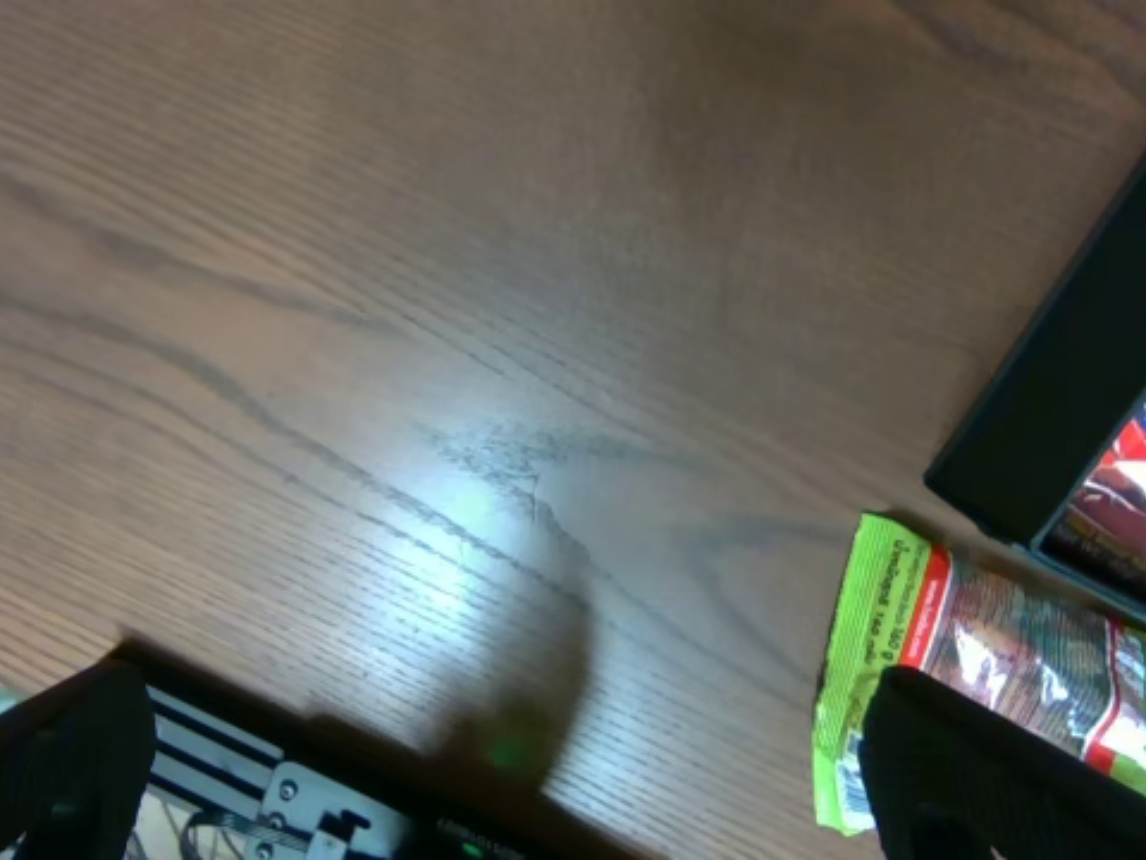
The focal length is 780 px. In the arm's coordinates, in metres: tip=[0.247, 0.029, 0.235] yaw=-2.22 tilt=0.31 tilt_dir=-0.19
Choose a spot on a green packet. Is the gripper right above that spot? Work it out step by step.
Green packet: at (1111, 693)
Where the gripper would land: (576, 407)
Offset right in the image ≈ 0.207 m
Offset up in the image ≈ -0.098 m
Image right, in the arm's axes = (cos(yaw), sin(yaw)) = (cos(-2.22), sin(-2.22)) = (-0.605, -0.797)
Image up, in the arm's axes = (-sin(yaw), cos(yaw)) = (0.797, -0.605)
Move = offset right * image right + offset up * image up = 0.207 * (-0.605, -0.797) + (-0.098) * (0.797, -0.605) = (-0.203, -0.106) m
Goal = tip + move = (0.247, 0.029) + (-0.203, -0.106) = (0.044, -0.077) m
Distance to move = sqrt((-0.203)^2 + (-0.106)^2) = 0.229 m
Lined up (within 0.02 m)? 0.229 >= 0.02, so no
